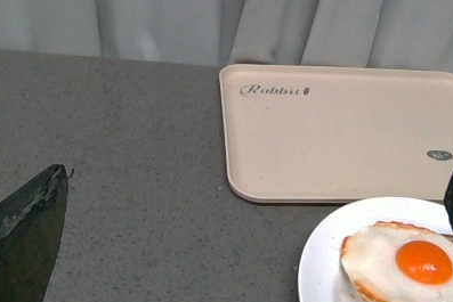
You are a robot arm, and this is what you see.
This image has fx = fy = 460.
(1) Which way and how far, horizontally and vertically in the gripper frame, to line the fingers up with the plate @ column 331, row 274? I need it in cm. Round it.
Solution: 9 cm right, 25 cm down
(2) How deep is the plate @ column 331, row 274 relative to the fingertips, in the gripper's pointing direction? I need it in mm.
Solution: Approximately 174 mm
